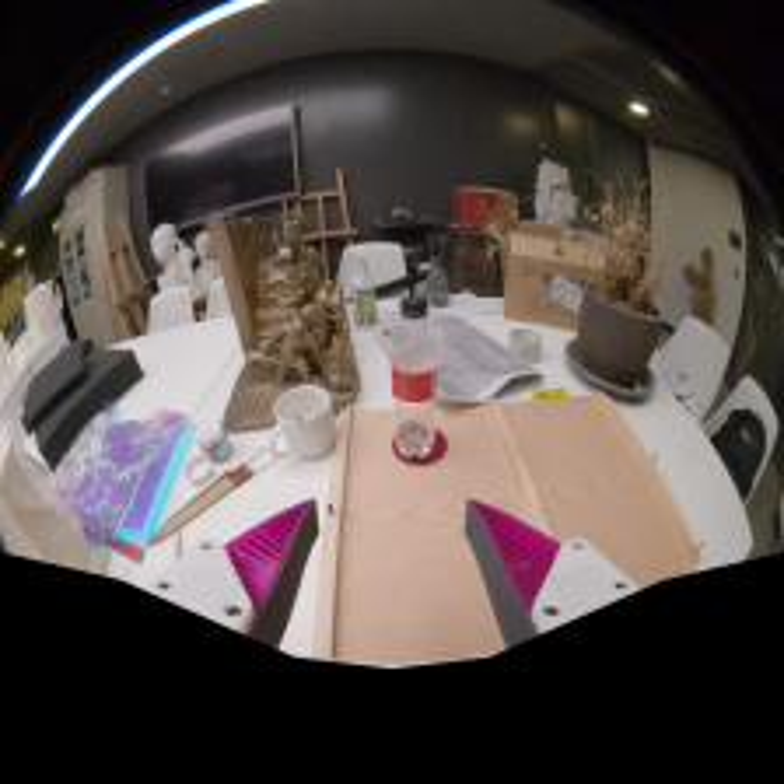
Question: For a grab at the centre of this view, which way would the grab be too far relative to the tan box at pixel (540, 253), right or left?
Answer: left

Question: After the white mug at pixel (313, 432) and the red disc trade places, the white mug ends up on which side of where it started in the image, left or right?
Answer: right

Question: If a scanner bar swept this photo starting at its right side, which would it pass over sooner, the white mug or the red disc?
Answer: the red disc

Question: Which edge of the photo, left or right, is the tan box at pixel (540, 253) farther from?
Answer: left

